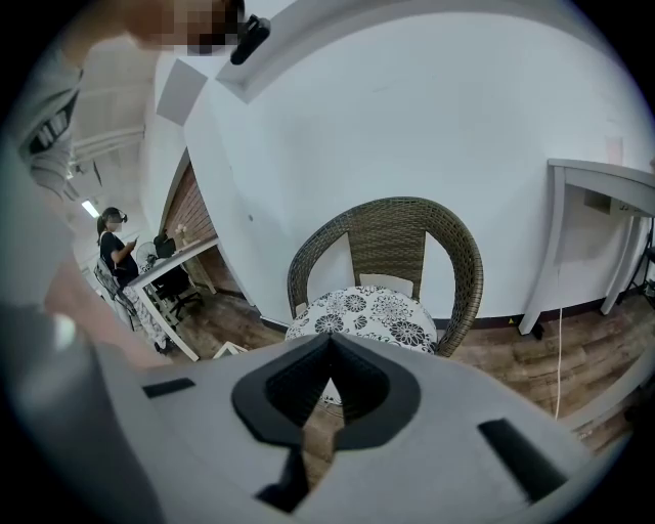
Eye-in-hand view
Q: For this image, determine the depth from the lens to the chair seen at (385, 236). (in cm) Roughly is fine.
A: 49
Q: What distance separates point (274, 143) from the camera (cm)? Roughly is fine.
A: 57
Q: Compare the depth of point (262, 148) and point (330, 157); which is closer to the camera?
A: point (330, 157)
